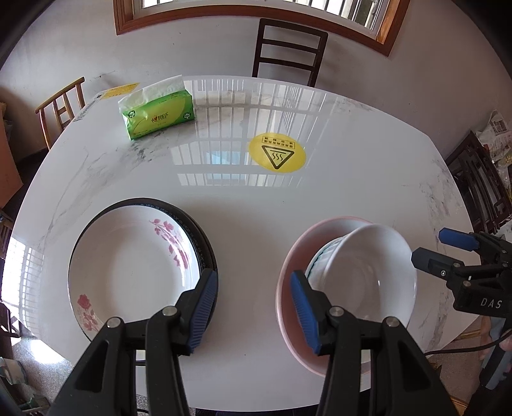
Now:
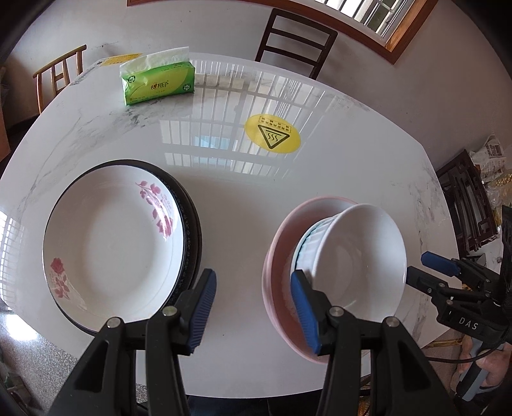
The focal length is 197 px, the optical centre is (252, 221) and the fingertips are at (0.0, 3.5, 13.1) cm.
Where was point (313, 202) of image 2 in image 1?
[323, 224]
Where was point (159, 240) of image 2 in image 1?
[177, 273]
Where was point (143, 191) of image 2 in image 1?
[158, 228]
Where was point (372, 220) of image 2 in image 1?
[380, 237]
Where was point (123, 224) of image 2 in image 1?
[142, 260]
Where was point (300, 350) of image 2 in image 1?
[308, 363]
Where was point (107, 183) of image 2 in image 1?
[122, 224]
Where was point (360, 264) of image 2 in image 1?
[371, 279]
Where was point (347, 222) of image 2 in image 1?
[355, 242]
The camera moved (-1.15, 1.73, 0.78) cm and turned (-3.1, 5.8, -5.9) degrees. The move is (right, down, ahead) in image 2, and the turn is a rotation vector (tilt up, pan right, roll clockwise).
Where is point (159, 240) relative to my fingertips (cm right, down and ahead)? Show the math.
Match in image 1: (177, 273)
Lens distortion: too large to triangulate
Estimated depth: about 18.2 cm
Right of the camera: about -9.4 cm
Down from the camera: about 1.9 cm
From the fingertips = (right, down, depth) - fingertips = (-9.4, 1.9, 18.2) - (0.0, 3.5, 13.1) = (-9.4, -1.6, 5.1) cm
Between the fingers? no
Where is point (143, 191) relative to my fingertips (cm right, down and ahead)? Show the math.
Match in image 1: (158, 228)
Lens distortion: too large to triangulate
Estimated depth: about 18.8 cm
Right of the camera: about -11.8 cm
Down from the camera: about -3.2 cm
From the fingertips = (right, down, depth) - fingertips = (-11.8, -3.2, 18.8) - (0.0, 3.5, 13.1) = (-11.8, -6.7, 5.7) cm
Between the fingers? no
